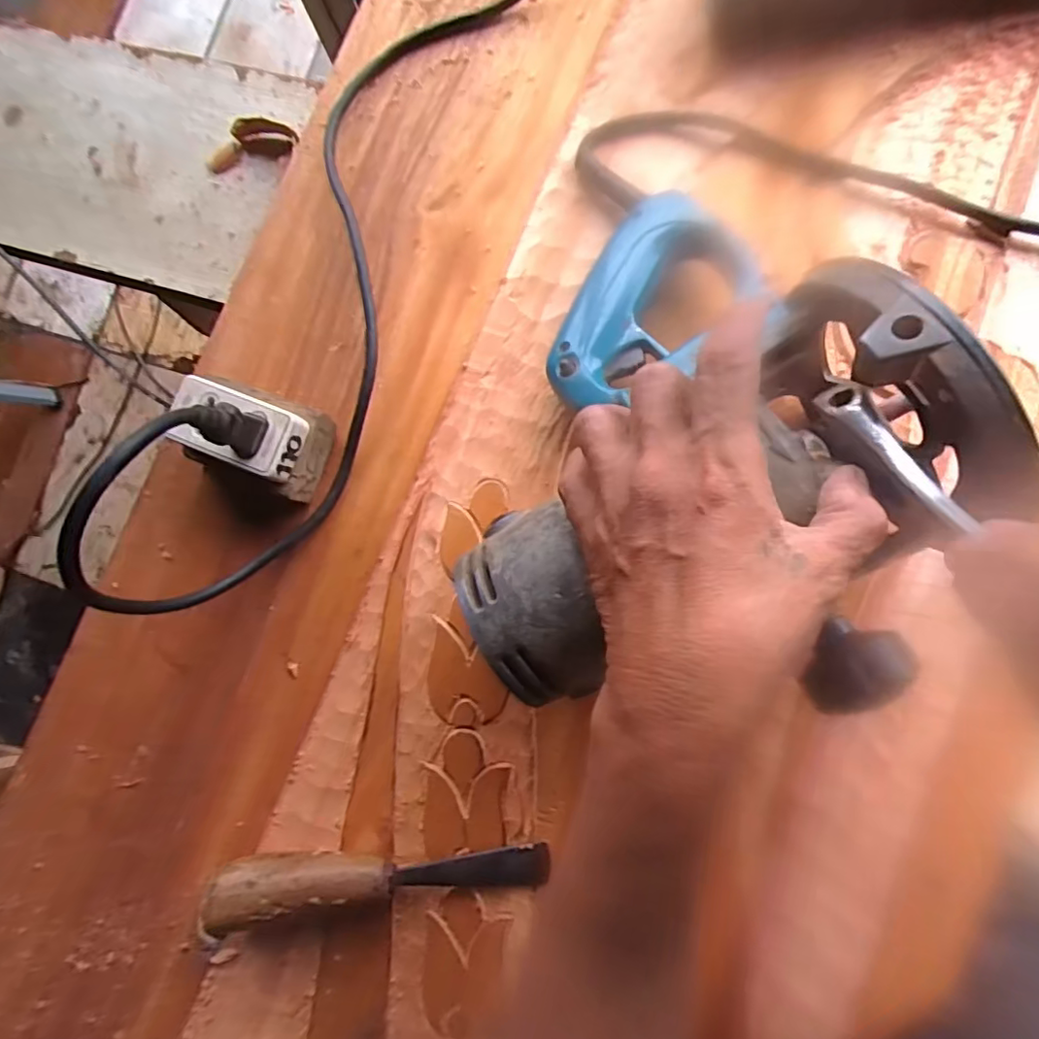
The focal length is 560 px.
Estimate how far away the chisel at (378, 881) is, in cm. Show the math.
Edge pixels: (201, 908), (546, 845)
Real span across the view ≈ 21.6 cm
Apparent span = √((546 - 201)² + (908 - 845)²) = 351 px
Distance from the camera = focal length × real span / apparent span = 560 × 21.6 / 351 = 34.5 cm
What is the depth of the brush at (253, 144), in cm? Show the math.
Edge pixels: (207, 162), (299, 139)
Real span across the view ≈ 7.4 cm
Apparent span = √((299 - 207)² + (162 - 139)²) = 95 px
Distance from the camera = focal length × real span / apparent span = 560 × 7.4 / 95 = 43.6 cm
